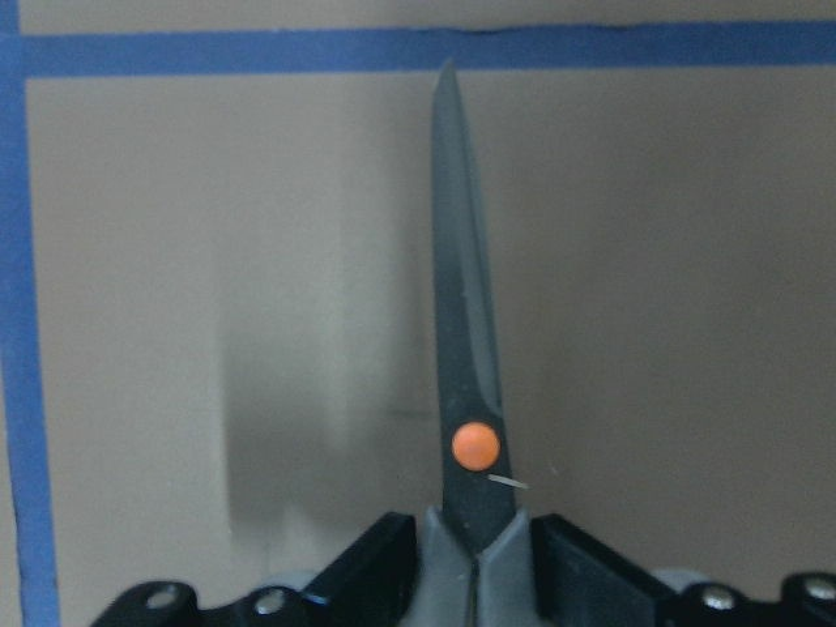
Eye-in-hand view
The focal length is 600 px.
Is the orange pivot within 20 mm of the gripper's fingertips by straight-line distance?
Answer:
no
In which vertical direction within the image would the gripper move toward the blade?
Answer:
up
